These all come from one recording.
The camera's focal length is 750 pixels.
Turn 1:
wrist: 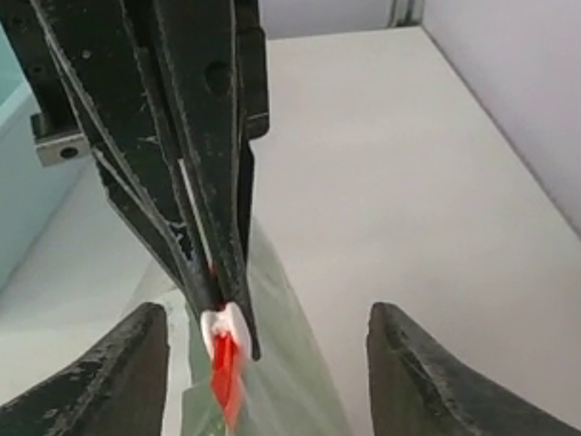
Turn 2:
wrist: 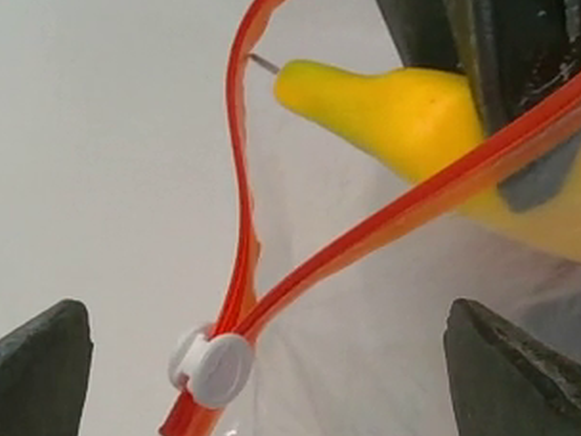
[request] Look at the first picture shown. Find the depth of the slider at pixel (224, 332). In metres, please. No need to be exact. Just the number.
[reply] 0.20
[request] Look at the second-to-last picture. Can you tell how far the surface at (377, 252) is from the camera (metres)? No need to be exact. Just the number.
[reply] 0.60
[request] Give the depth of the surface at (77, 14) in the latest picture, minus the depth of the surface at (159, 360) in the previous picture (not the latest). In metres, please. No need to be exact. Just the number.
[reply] 0.19
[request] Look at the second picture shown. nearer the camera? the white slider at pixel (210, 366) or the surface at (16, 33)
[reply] white slider at pixel (210, 366)
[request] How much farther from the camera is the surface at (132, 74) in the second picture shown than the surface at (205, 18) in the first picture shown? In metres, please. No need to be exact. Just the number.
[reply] 0.13
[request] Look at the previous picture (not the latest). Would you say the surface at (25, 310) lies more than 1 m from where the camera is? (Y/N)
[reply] N.
